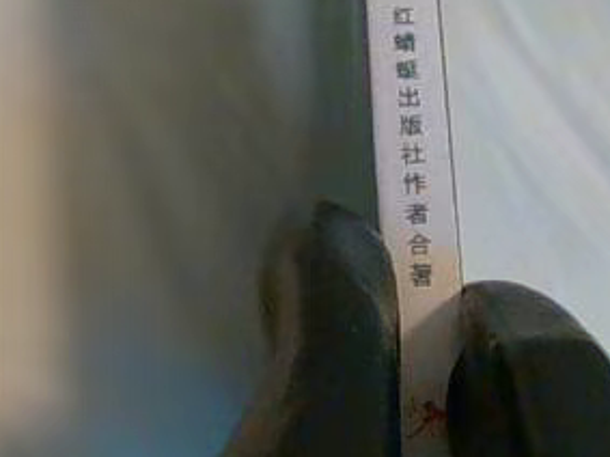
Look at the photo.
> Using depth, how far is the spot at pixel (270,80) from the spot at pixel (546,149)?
~135 millimetres
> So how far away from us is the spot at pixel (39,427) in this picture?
~173 millimetres
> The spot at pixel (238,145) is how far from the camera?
~240 millimetres
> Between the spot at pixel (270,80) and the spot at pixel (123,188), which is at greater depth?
The spot at pixel (270,80)
